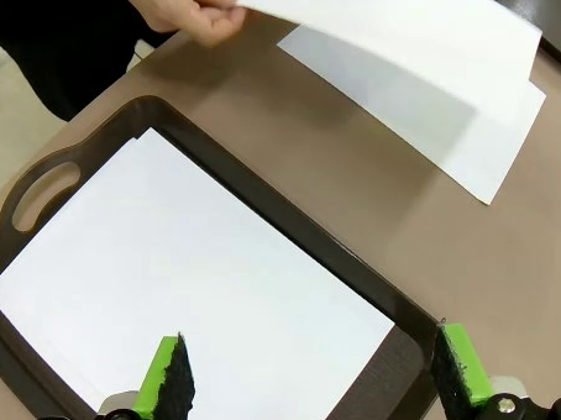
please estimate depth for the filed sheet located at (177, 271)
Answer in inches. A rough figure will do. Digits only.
15
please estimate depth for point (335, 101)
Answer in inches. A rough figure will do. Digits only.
18
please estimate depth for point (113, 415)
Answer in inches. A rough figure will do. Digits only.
4
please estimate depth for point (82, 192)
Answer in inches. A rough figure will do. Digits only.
16
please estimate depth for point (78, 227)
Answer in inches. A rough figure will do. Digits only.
15
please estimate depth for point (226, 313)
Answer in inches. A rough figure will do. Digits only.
15
